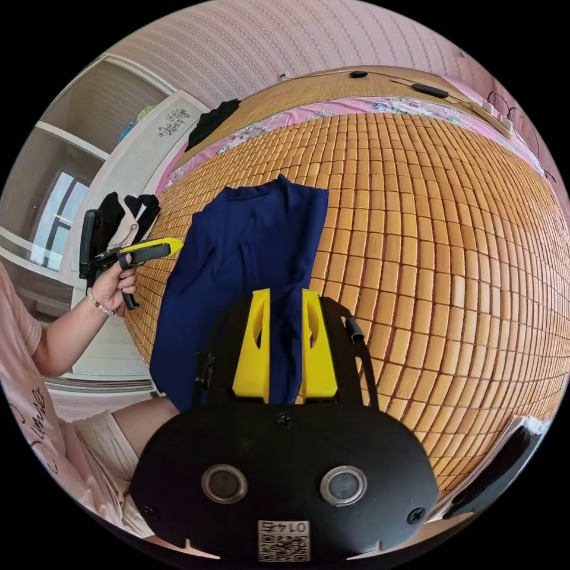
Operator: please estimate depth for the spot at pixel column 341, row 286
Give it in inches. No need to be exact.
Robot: That's 8 inches.
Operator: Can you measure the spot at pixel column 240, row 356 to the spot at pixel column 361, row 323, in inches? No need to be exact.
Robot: It's about 6 inches.
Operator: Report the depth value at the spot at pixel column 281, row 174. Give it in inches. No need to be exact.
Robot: That's 11 inches.
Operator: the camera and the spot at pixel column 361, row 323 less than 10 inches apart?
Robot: yes
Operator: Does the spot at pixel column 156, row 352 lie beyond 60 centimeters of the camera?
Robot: no
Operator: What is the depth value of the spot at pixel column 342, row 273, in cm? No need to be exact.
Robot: Close to 21 centimeters.
